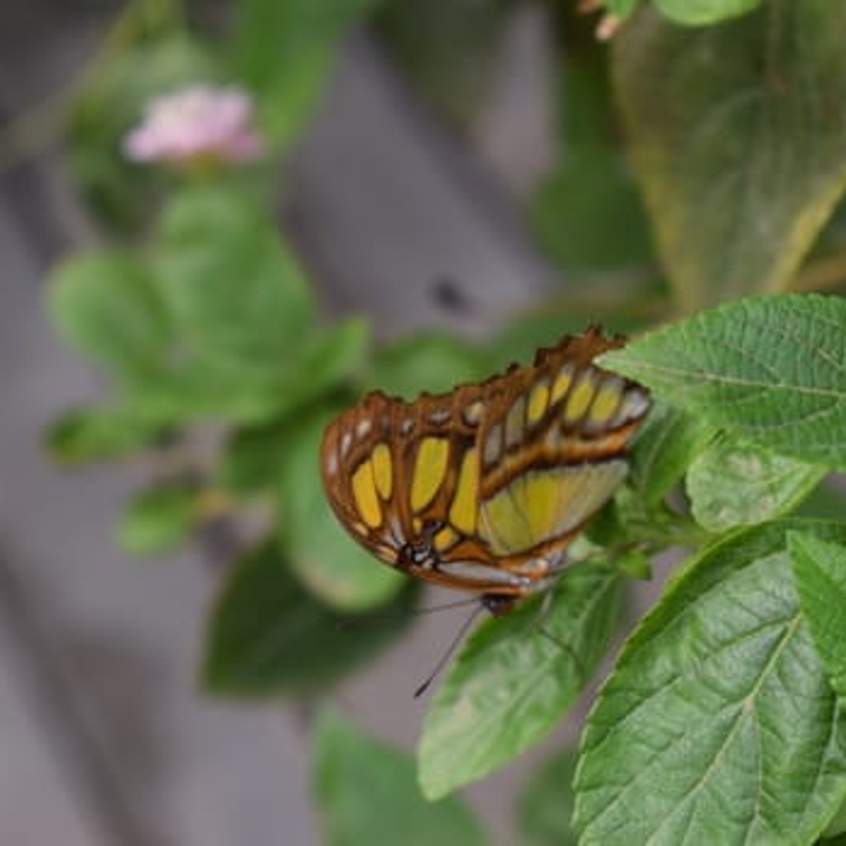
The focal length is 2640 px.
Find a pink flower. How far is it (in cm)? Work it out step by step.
Pixel: (196, 129)
Edges: (126, 136), (252, 122)
Size in the image = sqrt((252 - 126)^2 + (136 - 122)^2) = 127 px
Actual size ≈ 2.7 cm
Distance from the camera = focal length * actual size / size in the image = 2640 * 2.7 / 127 = 56.1 cm
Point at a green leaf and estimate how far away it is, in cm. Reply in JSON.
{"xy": [806, 380], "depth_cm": 35.1}
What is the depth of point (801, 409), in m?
0.351
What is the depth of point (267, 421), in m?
0.540
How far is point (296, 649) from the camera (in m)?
0.564
